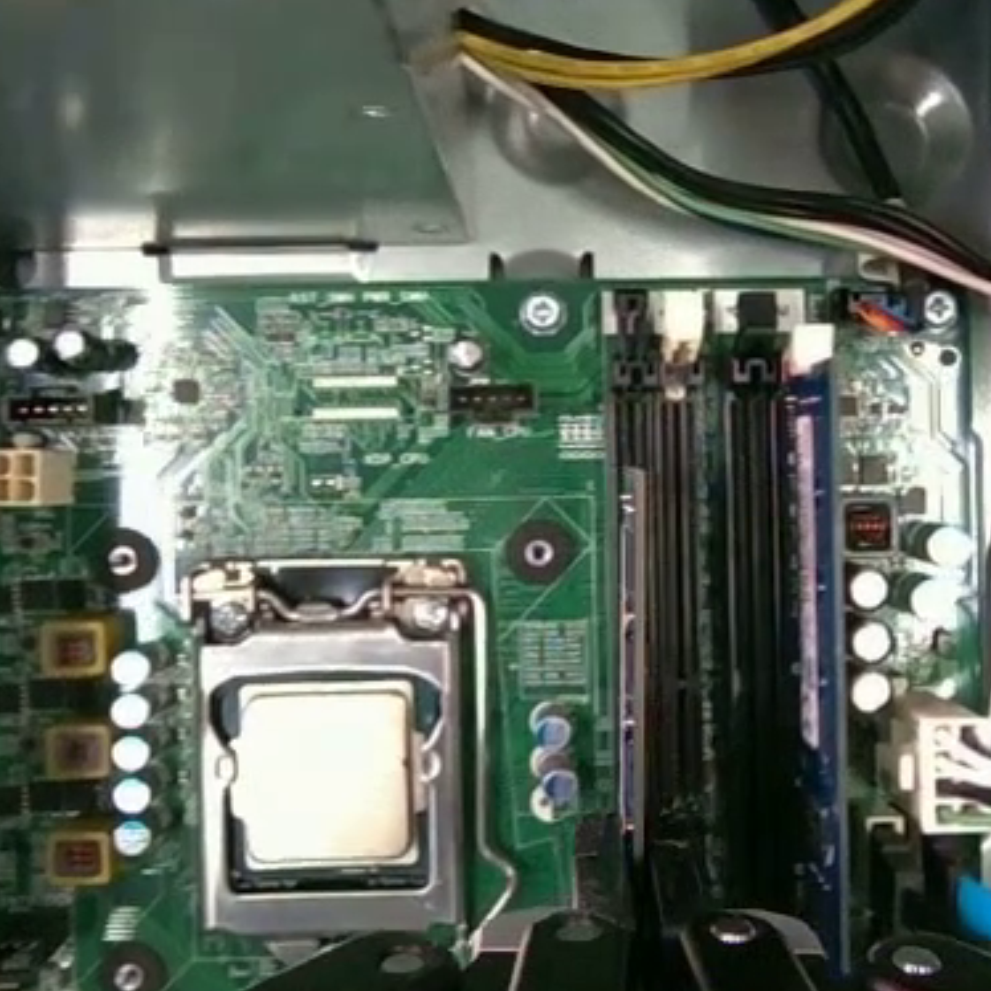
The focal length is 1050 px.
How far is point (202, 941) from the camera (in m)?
0.19
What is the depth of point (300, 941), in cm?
18.6
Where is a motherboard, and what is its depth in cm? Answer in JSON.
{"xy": [194, 631], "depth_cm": 18.7}
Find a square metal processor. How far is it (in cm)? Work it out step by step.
Pixel: (324, 751)
Opposite edges: (320, 686), (324, 866)
Apparent size = sqrt((324 - 320)**2 + (866 - 686)**2) = 180 px
True size ~ 3.2 cm
Depth = focal length * true size / apparent size = 1050 * 3.2 / 180 = 18.7 cm
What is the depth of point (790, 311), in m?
0.19
